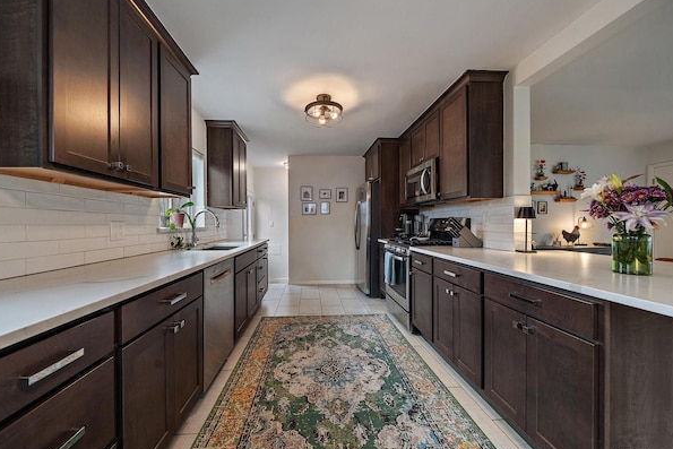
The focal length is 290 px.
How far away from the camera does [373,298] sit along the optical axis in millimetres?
4422

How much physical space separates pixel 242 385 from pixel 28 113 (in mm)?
1876

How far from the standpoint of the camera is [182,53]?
6.88ft

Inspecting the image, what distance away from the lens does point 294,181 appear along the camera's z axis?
5446 millimetres

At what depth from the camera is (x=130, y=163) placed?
1.55 m

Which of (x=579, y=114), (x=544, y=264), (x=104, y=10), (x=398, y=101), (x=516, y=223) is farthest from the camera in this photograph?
(x=579, y=114)

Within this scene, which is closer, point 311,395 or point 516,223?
point 311,395

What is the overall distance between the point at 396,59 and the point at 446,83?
0.68 metres

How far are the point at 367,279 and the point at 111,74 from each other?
3.89m

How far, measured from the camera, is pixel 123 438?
1.01m

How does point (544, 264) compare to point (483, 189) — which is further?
point (483, 189)

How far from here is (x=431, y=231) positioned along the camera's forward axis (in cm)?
332

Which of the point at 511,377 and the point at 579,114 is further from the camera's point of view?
the point at 579,114

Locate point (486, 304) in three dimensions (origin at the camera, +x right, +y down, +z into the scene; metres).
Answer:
(0.91, 0.49, 1.78)

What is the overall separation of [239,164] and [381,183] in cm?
206

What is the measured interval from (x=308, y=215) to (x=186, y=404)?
4131 millimetres

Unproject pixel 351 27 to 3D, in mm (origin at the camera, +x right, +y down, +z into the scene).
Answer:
(92, -1268, 1867)

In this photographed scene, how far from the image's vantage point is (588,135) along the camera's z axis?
180 inches

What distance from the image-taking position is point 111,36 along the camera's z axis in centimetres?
140

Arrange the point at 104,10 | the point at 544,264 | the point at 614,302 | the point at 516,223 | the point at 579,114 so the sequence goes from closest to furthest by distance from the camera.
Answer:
the point at 614,302 → the point at 104,10 → the point at 544,264 → the point at 516,223 → the point at 579,114

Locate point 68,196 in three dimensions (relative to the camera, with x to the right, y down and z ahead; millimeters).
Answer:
(-1422, -150, 1486)

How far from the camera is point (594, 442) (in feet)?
3.62

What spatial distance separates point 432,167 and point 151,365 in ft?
9.52
